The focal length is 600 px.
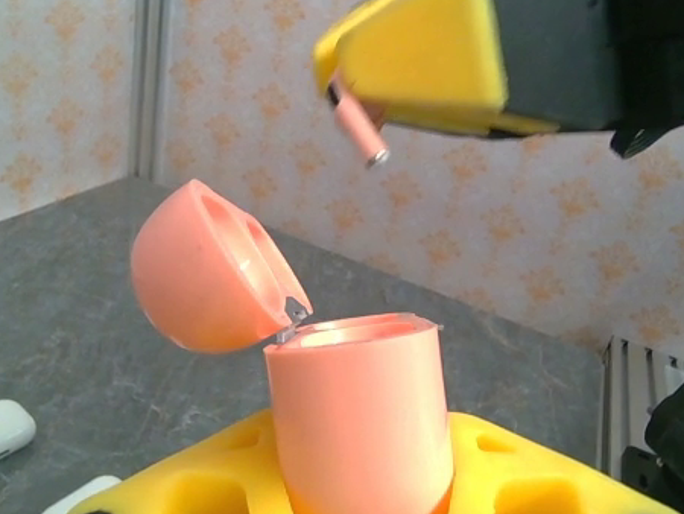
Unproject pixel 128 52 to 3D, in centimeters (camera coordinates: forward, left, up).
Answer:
(84.5, 30.3, 29.1)

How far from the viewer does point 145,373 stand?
542mm

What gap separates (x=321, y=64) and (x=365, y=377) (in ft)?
0.369

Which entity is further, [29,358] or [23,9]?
[23,9]

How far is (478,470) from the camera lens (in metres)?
0.072

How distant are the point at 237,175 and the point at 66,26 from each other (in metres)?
0.295

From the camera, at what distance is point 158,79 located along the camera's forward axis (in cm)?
87.2

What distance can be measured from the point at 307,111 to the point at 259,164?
0.116 meters

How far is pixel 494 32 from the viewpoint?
13.2 cm

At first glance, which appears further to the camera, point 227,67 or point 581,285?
point 227,67

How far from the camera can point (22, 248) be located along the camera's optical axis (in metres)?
0.677

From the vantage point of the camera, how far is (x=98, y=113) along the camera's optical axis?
838 mm

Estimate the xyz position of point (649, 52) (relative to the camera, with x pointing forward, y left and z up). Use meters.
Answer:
(0.153, -0.082, 0.055)

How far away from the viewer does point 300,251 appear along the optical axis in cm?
79.3

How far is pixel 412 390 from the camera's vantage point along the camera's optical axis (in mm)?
66

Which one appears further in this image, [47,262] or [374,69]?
[47,262]

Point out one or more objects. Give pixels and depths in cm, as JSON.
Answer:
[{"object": "coral case", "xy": [348, 423], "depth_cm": 6.4}]

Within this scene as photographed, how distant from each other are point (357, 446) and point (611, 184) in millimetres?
706
